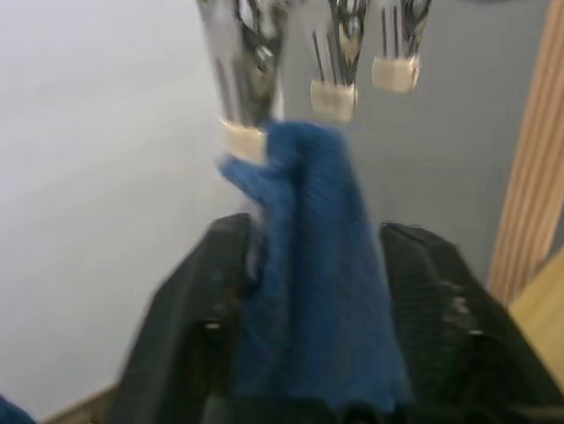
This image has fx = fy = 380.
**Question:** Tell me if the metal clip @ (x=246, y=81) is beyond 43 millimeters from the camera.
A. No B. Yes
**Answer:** B.

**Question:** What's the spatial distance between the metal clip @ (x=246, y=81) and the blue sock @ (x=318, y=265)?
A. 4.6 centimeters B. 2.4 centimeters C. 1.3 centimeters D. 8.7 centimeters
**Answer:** A.

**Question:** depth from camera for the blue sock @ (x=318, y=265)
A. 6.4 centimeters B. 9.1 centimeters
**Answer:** B.

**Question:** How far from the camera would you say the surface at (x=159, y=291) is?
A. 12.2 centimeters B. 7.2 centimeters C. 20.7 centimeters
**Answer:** B.

